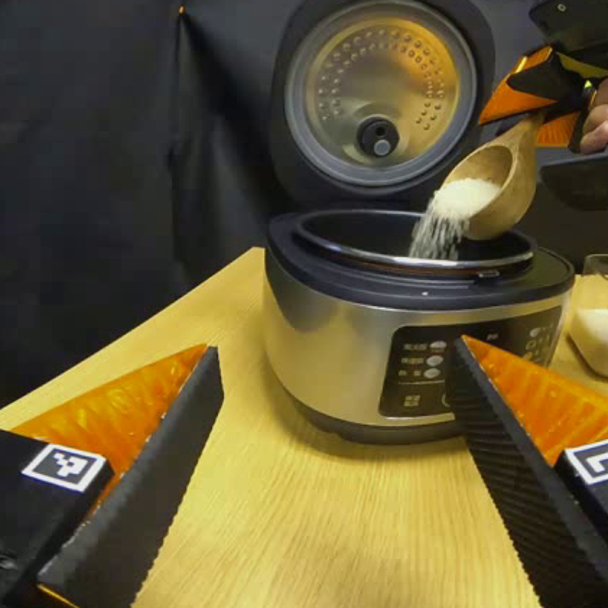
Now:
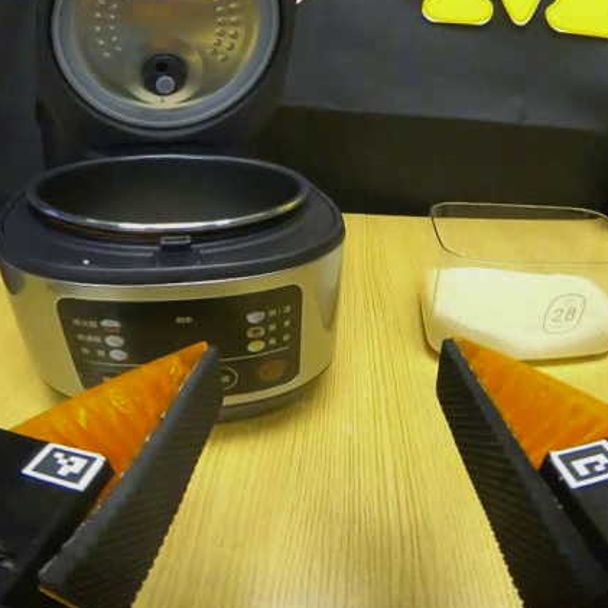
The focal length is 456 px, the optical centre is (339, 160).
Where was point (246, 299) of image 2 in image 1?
[527, 319]
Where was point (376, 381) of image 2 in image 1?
hidden
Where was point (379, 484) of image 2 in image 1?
hidden
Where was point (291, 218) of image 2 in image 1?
[529, 262]
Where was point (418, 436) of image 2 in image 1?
hidden
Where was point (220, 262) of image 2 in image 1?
[516, 292]
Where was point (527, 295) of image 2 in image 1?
out of view
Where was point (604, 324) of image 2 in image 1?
out of view
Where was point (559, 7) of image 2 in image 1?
out of view
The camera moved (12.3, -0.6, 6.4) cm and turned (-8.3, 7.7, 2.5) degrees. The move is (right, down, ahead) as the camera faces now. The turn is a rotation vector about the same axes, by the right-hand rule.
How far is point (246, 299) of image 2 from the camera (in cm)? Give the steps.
Match in image 1: (527, 319)
Lens distortion: too large to triangulate
Depth by eye: about 19.4 cm
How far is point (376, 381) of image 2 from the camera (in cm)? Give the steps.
Match in image 1: hidden, so can't triangulate
Depth by eye: about 28.8 cm
